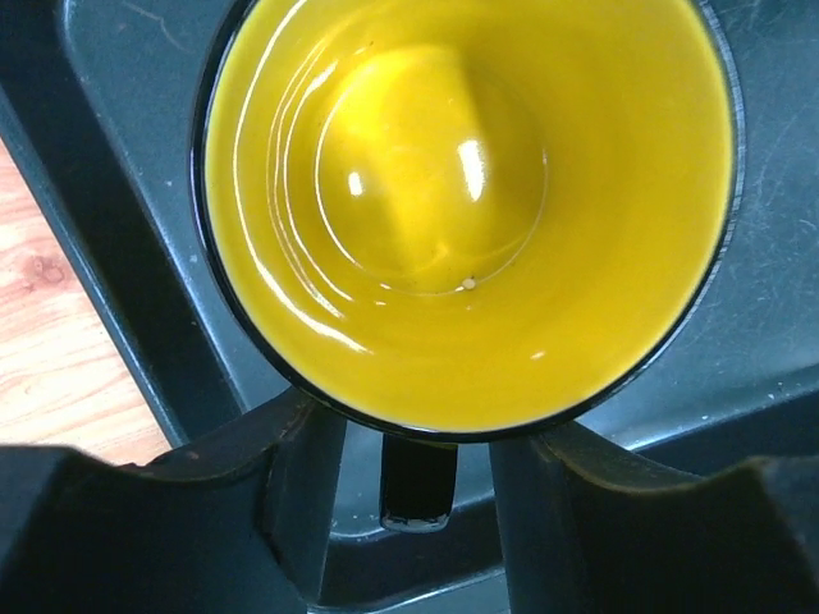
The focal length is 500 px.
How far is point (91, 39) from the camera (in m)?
0.141
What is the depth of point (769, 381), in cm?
19.0
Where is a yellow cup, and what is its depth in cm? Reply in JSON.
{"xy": [465, 198], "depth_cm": 13.4}
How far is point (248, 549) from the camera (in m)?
0.066
